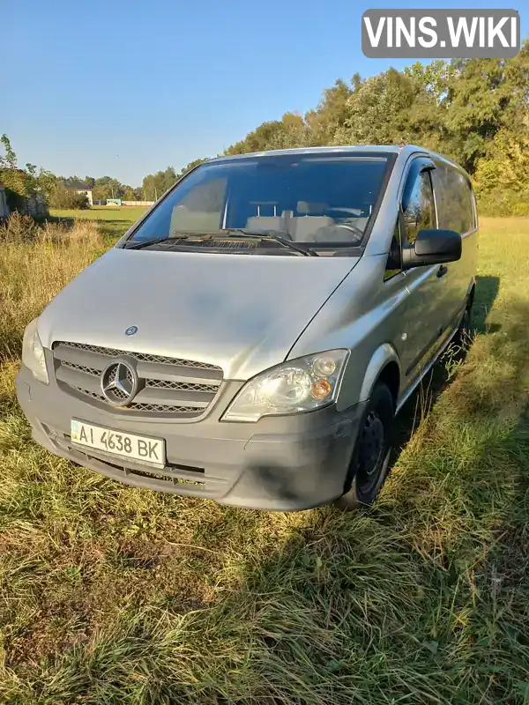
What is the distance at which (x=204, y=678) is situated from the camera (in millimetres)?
1745

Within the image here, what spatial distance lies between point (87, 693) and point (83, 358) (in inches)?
50.6

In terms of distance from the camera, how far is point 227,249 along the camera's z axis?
2.84m

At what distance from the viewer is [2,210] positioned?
25.7 meters

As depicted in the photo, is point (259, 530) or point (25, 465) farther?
point (25, 465)

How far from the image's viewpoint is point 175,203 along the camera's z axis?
11.6 ft

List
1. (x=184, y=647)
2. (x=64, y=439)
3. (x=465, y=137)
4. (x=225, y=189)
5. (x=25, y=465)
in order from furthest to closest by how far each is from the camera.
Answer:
(x=465, y=137)
(x=225, y=189)
(x=25, y=465)
(x=64, y=439)
(x=184, y=647)

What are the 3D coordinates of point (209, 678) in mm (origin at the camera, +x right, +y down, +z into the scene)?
(-188, 1110, 1740)

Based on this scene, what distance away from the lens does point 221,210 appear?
352cm

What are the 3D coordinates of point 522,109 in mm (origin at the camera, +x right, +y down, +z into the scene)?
(17778, -16745, 35219)

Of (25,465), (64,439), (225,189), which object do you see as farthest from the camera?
(225,189)

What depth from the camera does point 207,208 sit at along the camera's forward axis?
11.6 ft

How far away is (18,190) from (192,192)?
99.2 ft

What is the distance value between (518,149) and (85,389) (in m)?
37.4

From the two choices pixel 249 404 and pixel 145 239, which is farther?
pixel 145 239

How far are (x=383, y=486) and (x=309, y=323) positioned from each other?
1166 millimetres

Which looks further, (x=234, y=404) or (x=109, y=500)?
(x=109, y=500)

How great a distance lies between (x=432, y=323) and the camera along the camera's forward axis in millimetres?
3621

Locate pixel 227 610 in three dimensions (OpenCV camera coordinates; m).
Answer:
(-0.15, 1.03, 2.04)

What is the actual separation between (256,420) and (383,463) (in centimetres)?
105

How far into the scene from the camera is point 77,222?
1189 cm

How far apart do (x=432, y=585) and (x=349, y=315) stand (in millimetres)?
1193

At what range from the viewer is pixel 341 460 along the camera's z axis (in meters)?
2.11
